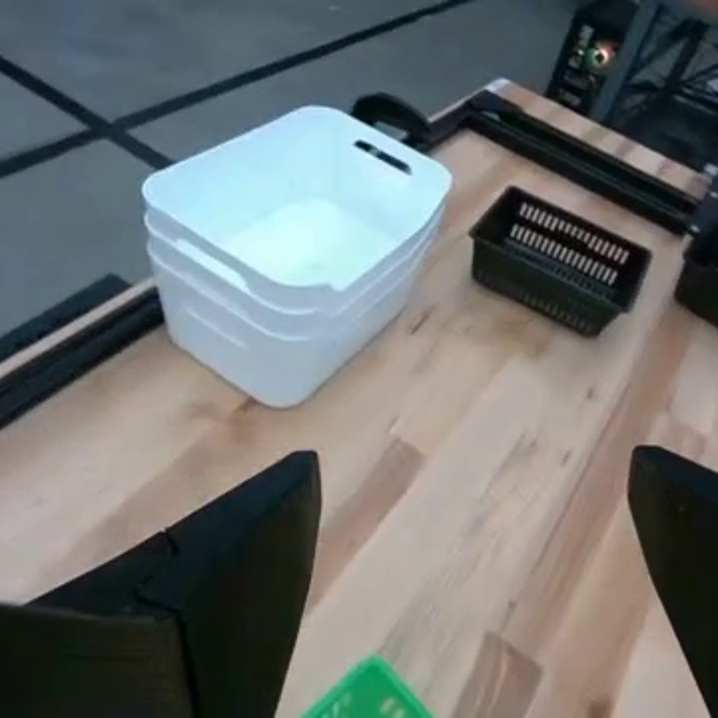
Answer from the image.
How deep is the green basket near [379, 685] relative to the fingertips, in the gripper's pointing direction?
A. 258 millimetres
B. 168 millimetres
B

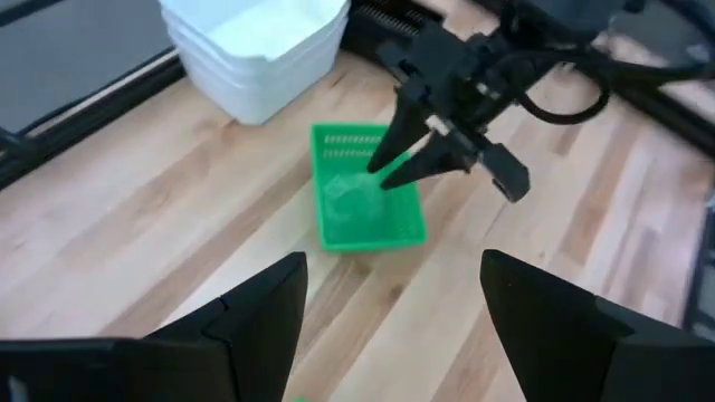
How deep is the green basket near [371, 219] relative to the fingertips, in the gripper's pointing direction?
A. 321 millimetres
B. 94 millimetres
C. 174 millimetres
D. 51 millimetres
A

